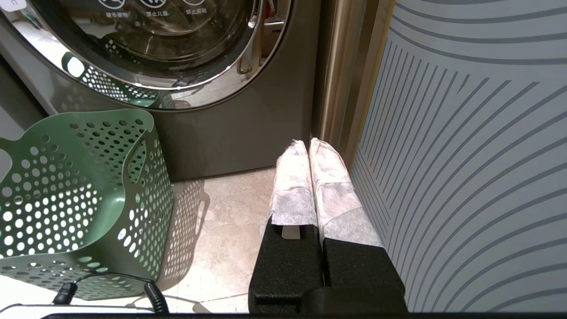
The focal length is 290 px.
which is deeper the spot at pixel (317, 25) or the spot at pixel (481, 196)
Answer in a sentence.

The spot at pixel (317, 25) is further away.

which is deeper the spot at pixel (221, 154) or the spot at pixel (260, 54)
Answer in a sentence.

The spot at pixel (221, 154) is further away.

which is deeper the spot at pixel (225, 213) or the spot at pixel (388, 110)
Answer in a sentence.

The spot at pixel (225, 213) is further away.

how far away is the spot at pixel (113, 247) from the camera in this shot
Give it in centimetres. A rough figure will do. Tell me briefly.

52 centimetres or so.

Give an estimate of the distance between the spot at pixel (481, 196) and the spot at pixel (260, 54). Give it in centimetres. A rough figure will do. Tell me briefly.

Close to 55 centimetres.

The spot at pixel (225, 213) to the spot at pixel (317, 25), how far? Give it in centimetres. A rough figure will do. Answer in a sentence.

The distance is about 57 centimetres.

Estimate, in the real 3D scene, the distance from the spot at pixel (221, 154) to the spot at pixel (113, 247). Give it in centimetres. A rough figure will do. Tell me briefly.

Best guess: 40 centimetres.

